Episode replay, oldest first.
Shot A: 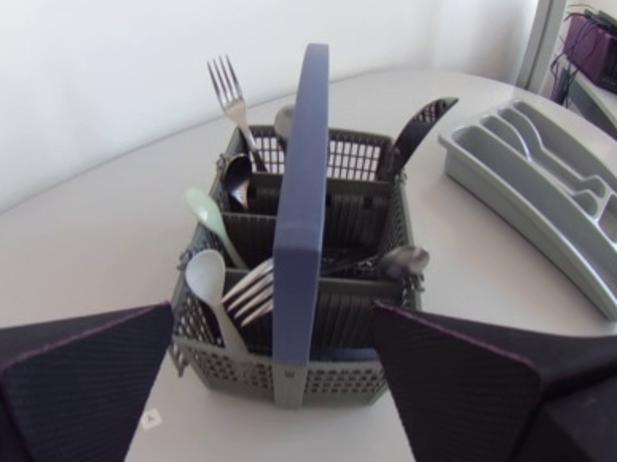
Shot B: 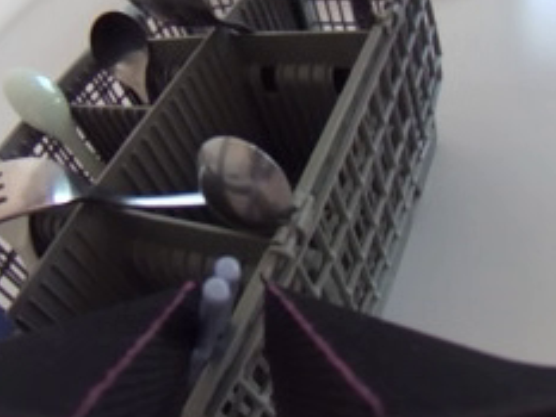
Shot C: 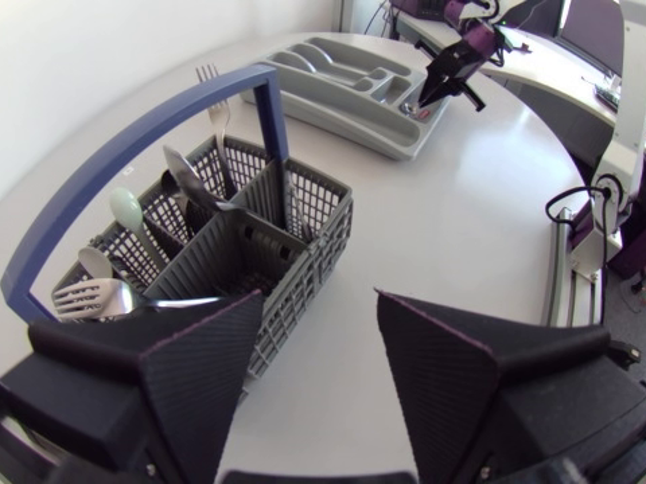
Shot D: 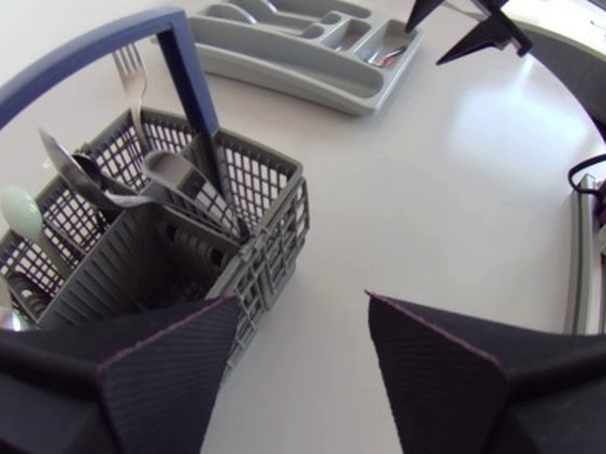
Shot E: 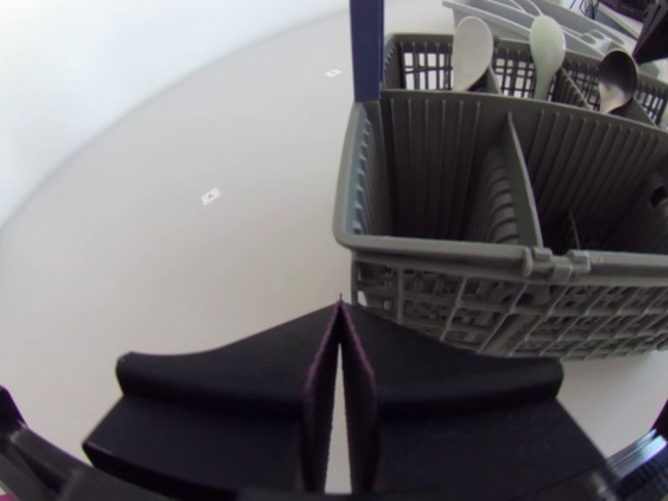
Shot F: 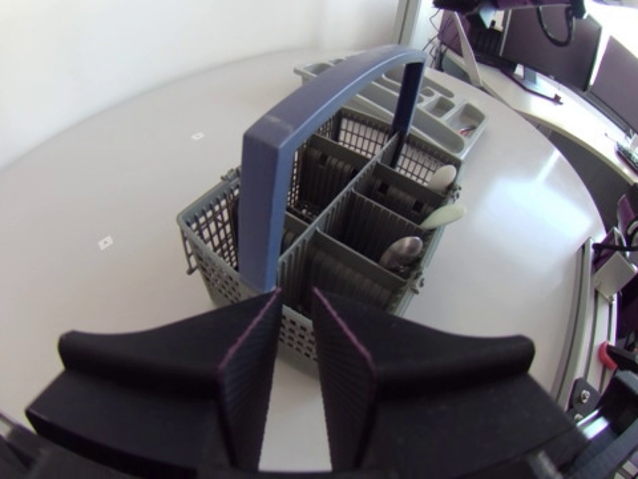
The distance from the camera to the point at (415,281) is 170mm.
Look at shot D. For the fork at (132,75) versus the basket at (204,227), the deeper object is the fork.
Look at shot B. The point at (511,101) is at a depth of 305mm.
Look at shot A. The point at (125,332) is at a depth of 72mm.
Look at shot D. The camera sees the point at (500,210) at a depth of 329mm.
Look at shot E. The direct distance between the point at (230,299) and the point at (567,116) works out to 248mm.
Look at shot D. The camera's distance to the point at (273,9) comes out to 538mm.
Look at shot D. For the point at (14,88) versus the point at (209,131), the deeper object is the point at (209,131).
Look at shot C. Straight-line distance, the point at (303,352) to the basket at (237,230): 131mm.
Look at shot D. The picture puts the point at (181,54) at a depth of 154mm.
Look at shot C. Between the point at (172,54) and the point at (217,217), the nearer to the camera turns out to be the point at (217,217).
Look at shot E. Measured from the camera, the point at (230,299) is 215mm away.
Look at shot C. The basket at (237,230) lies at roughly 248mm from the camera.
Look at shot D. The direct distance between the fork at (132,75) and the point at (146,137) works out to 49mm.
